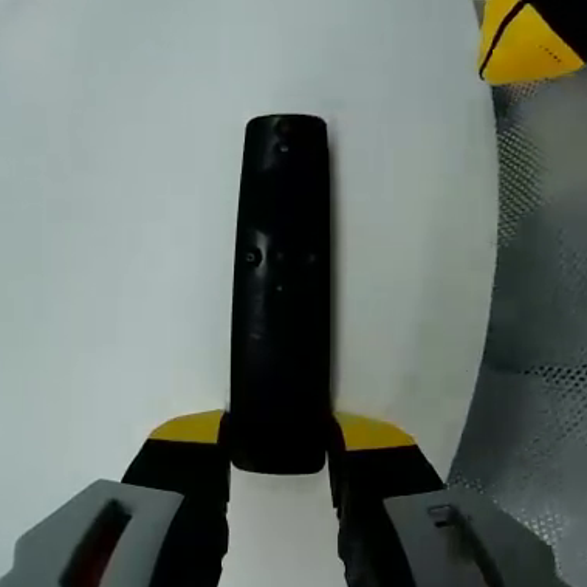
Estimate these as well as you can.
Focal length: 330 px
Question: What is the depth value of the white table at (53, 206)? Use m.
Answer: around 0.150m

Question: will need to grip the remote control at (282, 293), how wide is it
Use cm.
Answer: around 3.4cm

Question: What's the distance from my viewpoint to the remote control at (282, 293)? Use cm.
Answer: around 11.2cm

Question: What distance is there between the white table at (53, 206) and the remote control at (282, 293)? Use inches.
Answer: around 5.6in

